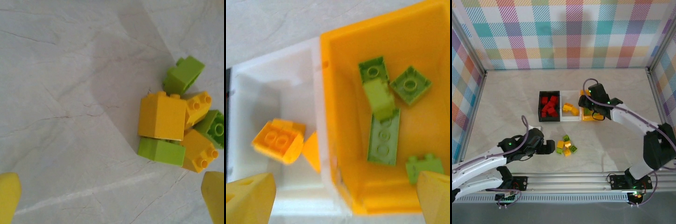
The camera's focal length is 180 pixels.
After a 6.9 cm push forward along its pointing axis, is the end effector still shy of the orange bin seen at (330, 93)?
Yes
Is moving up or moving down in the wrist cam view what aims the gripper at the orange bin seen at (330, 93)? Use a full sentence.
In the camera picture, the jaws need to travel toward the orange bin seen at (330, 93) by going up.
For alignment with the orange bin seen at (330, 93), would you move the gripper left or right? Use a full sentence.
Measured against the claw, the orange bin seen at (330, 93) lies left.
